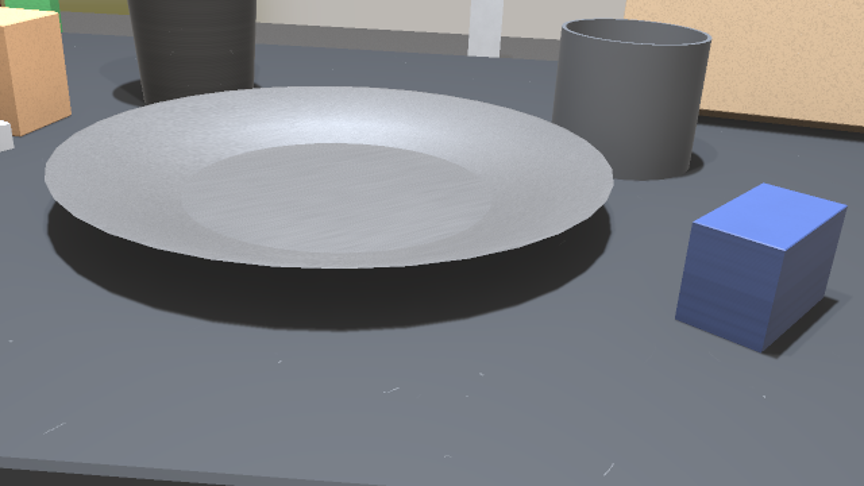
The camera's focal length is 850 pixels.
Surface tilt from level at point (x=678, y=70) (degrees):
90 degrees
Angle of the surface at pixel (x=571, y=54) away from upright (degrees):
0 degrees
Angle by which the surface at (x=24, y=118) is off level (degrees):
89 degrees
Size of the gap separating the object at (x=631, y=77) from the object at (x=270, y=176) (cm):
0.6 cm
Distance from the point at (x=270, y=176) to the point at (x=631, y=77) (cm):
18.4 cm
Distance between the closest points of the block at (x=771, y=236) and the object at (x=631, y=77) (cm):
10.8 cm
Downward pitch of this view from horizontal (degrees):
24 degrees
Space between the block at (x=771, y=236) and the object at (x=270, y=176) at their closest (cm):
4.5 cm
